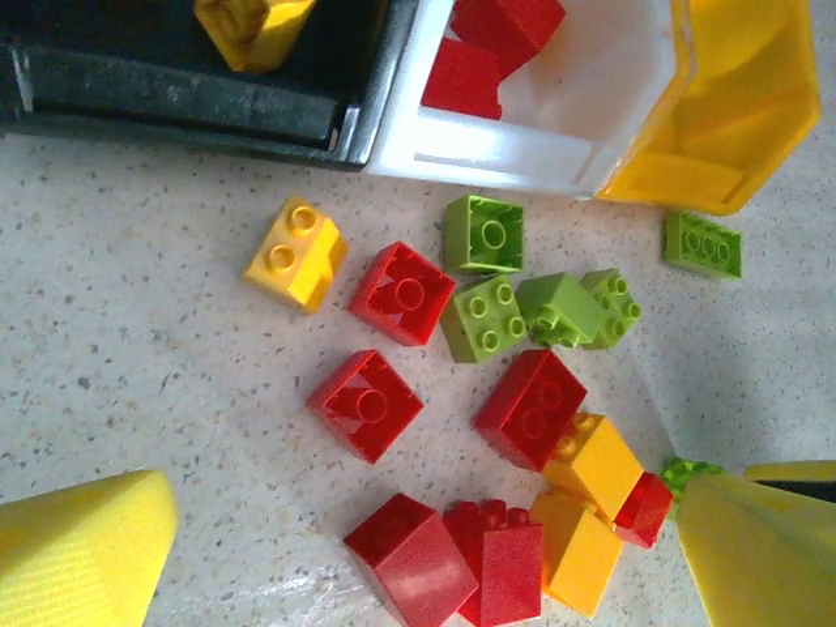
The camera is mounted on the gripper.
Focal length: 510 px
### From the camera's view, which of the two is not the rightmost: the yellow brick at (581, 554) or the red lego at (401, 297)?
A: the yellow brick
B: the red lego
B

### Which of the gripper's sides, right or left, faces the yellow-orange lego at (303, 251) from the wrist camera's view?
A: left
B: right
A

